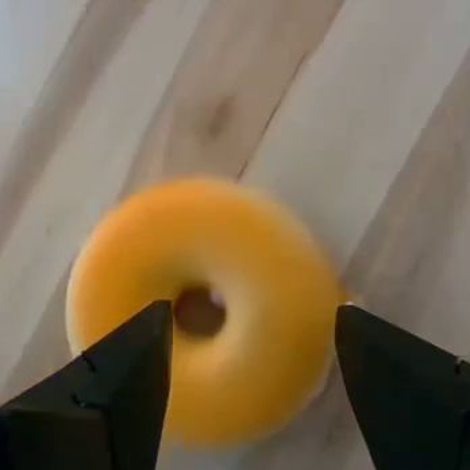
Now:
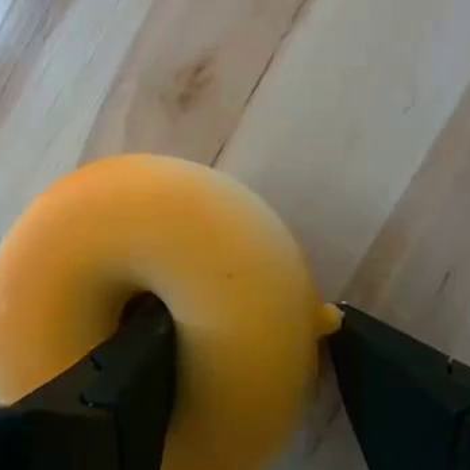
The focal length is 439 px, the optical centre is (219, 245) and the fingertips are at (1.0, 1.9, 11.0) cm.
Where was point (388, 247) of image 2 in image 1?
[373, 241]
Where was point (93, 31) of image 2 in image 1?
[137, 76]
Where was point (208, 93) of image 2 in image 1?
[232, 124]
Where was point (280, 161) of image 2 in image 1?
[290, 175]
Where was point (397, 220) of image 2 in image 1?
[379, 221]
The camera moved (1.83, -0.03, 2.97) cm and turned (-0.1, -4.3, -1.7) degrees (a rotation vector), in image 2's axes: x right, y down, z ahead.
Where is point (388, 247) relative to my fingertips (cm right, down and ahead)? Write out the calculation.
Match in image 1: (373, 241)
Lens distortion: small
Without the rotation = (373, 241) rotated by (0.1, 4.3, 1.7) degrees = (411, 245)
Parallax in x = 411 - 388 = 23 px
Pixels from centre = 411 - 219 = 192 px
Depth = (focal length * move right - pixels from centre * move ahead) / parallax = (439 * 1.83 - 192 * 2.97) / 23 = (803.37 - 570.24) / 23 = 233.13 / 23 = 10.1 cm
Right of the camera = (x - centre x) * depth / focal length = (388 - 219) * 10.1 / 439 = 3.9 cm
Down from the camera = (y - centre y) * depth / focal length = (247 - 245) * 10.1 / 439 = 0.0 cm
Offset = (right, down, depth) - fingertips = (3.9, 0.0, 10.1) - (1.0, 1.9, 11.0) = (2.9, -1.9, -0.9) cm
Would the fingertips close on that exact spot? no
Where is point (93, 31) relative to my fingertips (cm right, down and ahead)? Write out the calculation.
Match in image 1: (137, 76)
Lens distortion: small
Without the rotation = (137, 76) rotated by (0.1, 4.3, 1.7) degrees = (176, 75)
Parallax in x = 176 - 93 = 83 px
Pixels from centre = 176 - 219 = -43 px
Depth = (focal length * move right - pixels from centre * move ahead) / parallax = (439 * 1.83 - (-43) * 2.97) / 83 = (803.37 - (-127.71)) / 83 = 931.08 / 83 = 11.2 cm
Right of the camera = (x - centre x) * depth / focal length = (93 - 219) * 11.2 / 439 = -3.2 cm
Down from the camera = (y - centre y) * depth / focal length = (31 - 245) * 11.2 / 439 = -5.5 cm
Offset = (right, down, depth) - fingertips = (-3.2, -5.5, 11.2) - (1.0, 1.9, 11.0) = (-4.2, -7.4, 0.2) cm
Would the fingertips close on that exact spot? no
